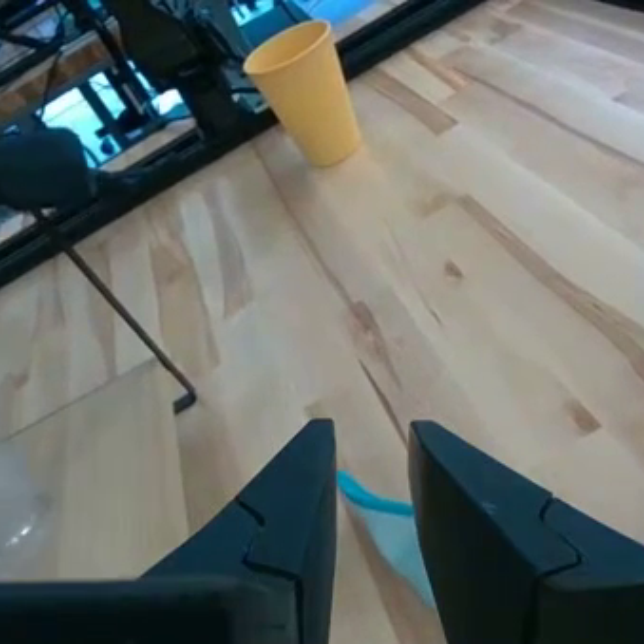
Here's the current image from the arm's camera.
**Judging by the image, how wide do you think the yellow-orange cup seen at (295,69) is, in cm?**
6.7 cm.

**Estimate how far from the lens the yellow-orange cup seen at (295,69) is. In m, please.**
0.512 m.

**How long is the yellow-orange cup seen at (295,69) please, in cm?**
12.3 cm.

